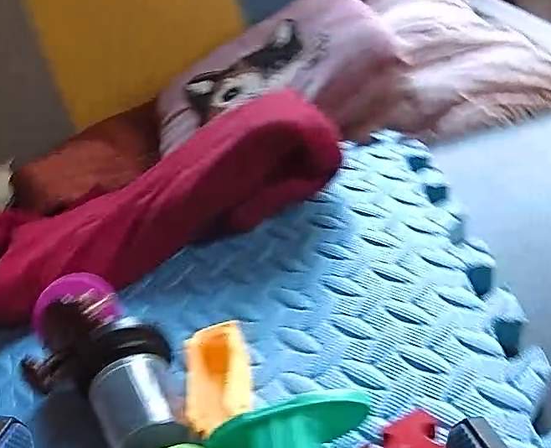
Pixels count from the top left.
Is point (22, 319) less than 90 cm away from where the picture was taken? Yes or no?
Yes.
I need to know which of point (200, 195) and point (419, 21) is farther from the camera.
Point (419, 21).
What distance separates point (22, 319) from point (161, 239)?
About 13.4 cm.
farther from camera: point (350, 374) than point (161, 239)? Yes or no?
No.
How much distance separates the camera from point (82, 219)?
About 42.7 cm.
